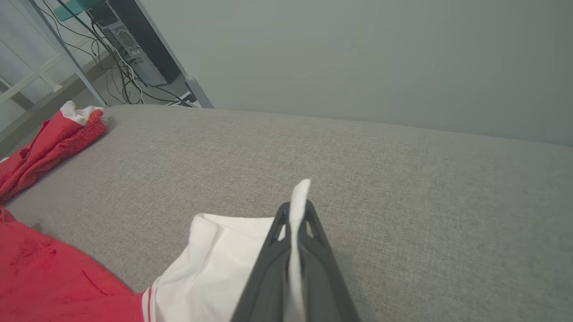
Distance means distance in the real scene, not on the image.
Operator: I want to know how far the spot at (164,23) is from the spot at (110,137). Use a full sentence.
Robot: The direct distance between the spot at (164,23) and the spot at (110,137) works out to 32.8 cm.
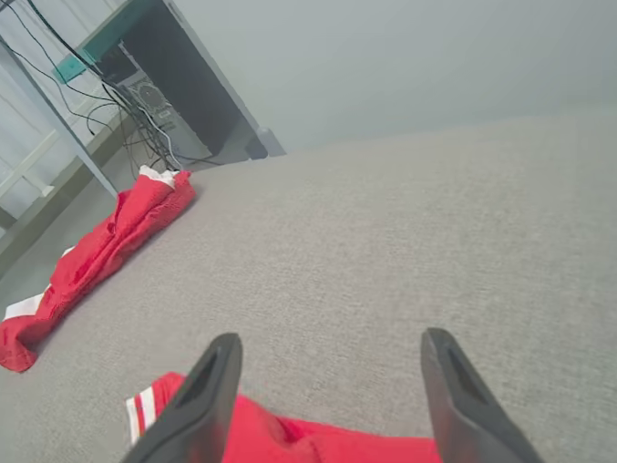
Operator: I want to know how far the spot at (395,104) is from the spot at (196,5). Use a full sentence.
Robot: The direct distance between the spot at (395,104) and the spot at (196,5) works out to 33.5 cm.
